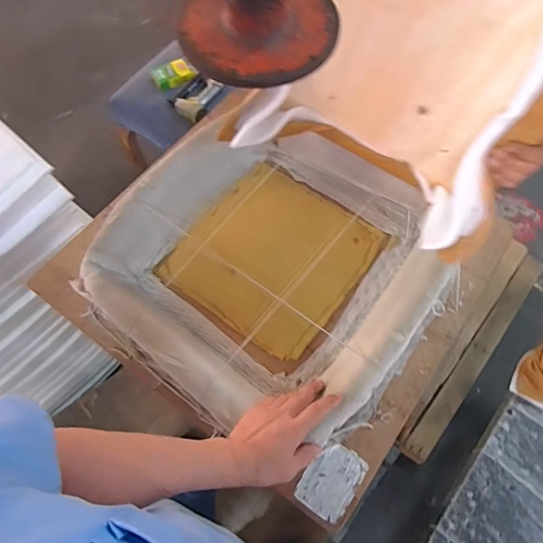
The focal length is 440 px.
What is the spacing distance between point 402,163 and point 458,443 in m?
1.25

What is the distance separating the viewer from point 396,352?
2.173 ft

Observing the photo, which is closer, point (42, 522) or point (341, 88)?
point (42, 522)

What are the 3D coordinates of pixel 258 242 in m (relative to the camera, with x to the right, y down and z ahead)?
(-0.021, -0.049, 0.742)

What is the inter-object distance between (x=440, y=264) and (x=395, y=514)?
1.19 metres

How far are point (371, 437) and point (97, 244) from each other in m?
0.55

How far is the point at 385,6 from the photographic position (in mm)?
547

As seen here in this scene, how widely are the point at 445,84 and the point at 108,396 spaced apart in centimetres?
135.1

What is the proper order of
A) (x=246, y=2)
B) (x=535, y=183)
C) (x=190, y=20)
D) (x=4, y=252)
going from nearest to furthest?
(x=246, y=2) < (x=190, y=20) < (x=4, y=252) < (x=535, y=183)

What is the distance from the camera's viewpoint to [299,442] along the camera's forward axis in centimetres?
56.8

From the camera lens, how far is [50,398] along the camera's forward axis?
1.48 m

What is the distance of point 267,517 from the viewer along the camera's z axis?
1.28 metres

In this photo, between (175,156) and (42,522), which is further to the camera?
(175,156)

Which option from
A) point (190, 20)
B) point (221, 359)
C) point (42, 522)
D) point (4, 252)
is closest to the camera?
point (42, 522)

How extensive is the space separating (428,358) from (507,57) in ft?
1.48

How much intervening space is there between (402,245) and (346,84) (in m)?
0.30

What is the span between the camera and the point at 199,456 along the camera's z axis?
0.51 metres

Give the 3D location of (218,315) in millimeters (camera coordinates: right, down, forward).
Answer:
(-90, 77, 764)

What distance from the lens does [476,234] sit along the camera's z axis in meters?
0.68

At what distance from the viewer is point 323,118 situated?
0.73m

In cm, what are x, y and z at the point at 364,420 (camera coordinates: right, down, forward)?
(14.5, 23.0, 66.7)

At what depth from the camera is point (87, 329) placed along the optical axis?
2.547ft

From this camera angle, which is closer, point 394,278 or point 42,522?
point 42,522
